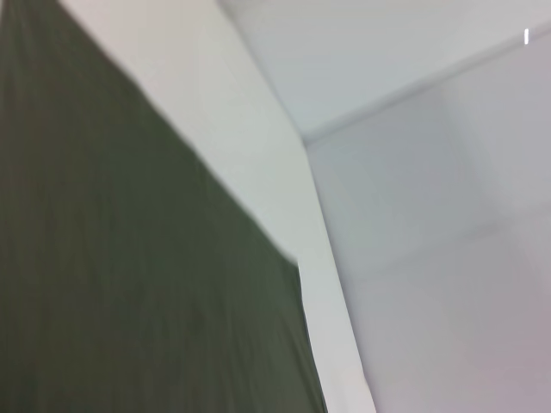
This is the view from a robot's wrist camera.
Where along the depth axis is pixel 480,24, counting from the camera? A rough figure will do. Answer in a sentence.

Pixel 480,24 lies at roughly 110 centimeters from the camera.

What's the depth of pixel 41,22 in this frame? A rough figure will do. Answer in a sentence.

Pixel 41,22 is at a depth of 37 centimeters.

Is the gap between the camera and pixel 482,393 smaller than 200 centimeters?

yes

